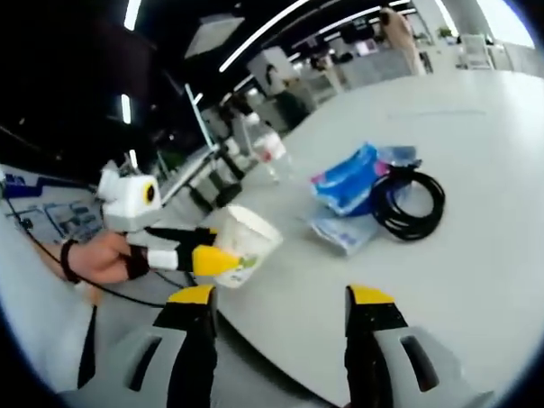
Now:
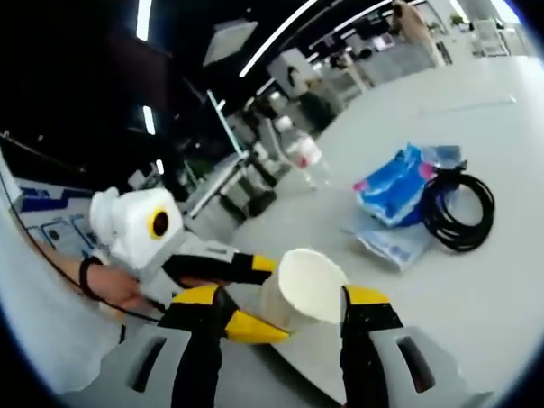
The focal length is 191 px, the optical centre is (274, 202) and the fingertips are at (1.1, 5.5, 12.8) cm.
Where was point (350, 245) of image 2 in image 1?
[305, 233]
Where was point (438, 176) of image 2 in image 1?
[390, 172]
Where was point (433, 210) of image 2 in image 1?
[383, 202]
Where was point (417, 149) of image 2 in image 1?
[373, 148]
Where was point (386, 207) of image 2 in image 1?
[339, 198]
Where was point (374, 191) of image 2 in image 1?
[328, 183]
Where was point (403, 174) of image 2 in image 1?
[358, 170]
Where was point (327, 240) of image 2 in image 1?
[284, 228]
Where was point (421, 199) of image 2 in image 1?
[372, 192]
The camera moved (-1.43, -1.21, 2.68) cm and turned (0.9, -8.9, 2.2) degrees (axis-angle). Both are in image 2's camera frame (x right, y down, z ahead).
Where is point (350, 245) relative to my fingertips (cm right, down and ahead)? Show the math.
Match in image 1: (305, 233)
Lens distortion: too large to triangulate
Depth by eye ≈ 24.6 cm
Right of the camera ≈ 10.6 cm
Down from the camera ≈ 6.0 cm
From the fingertips = (right, down, depth) - fingertips = (10.6, 6.0, 24.6) - (1.1, 5.5, 12.8) = (9.5, 0.5, 11.8) cm
Would the fingertips close on that exact spot? no
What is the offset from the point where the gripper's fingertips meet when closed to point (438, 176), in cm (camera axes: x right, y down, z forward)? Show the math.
Match in image 1: (390, 172)
Lens distortion: too large to triangulate
Depth by eye ≈ 17.9 cm
Right of the camera ≈ 21.3 cm
Down from the camera ≈ -3.4 cm
From the fingertips = (right, down, depth) - fingertips = (21.3, -3.4, 17.9) - (1.1, 5.5, 12.8) = (20.2, -8.9, 5.1) cm
Would the fingertips close on that exact spot? no
